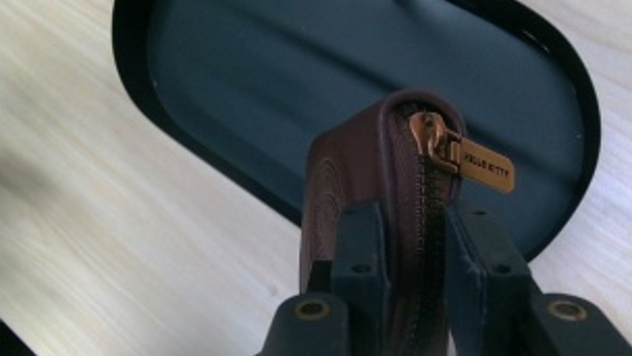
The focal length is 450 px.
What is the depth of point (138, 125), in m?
0.306
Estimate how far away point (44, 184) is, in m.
0.326
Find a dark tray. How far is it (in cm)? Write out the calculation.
Pixel: (267, 44)
Edge pixels: (116, 57), (597, 127)
Apparent size = sqrt((597 - 116)^2 + (127 - 57)^2) = 486 px
Actual size ≈ 28.4 cm
Distance from the camera = focal length * actual size / apparent size = 450 * 28.4 / 486 = 26.3 cm
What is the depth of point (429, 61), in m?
0.251
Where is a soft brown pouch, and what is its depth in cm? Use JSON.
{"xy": [396, 171], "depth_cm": 10.8}
